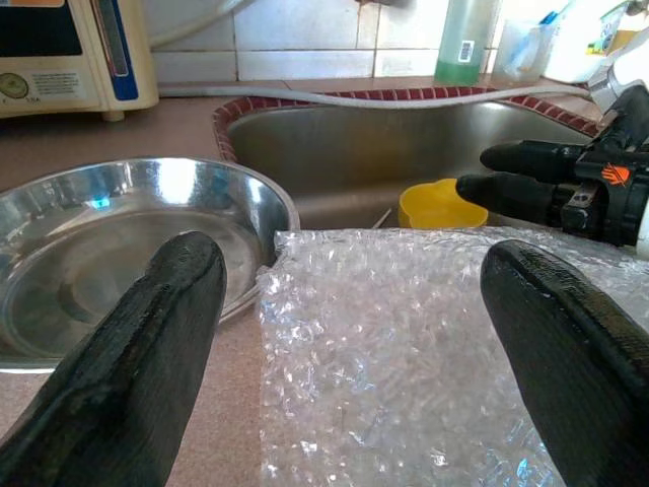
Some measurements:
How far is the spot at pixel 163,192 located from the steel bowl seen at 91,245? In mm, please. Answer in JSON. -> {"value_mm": 51}
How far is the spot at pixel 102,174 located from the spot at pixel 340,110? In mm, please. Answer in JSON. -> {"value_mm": 310}
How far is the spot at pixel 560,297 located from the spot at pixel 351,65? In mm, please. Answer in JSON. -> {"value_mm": 548}
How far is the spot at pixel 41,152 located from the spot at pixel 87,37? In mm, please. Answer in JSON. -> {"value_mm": 96}
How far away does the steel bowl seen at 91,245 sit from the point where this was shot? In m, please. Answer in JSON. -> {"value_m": 0.227}
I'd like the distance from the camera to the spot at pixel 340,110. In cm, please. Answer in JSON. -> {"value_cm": 48.6}
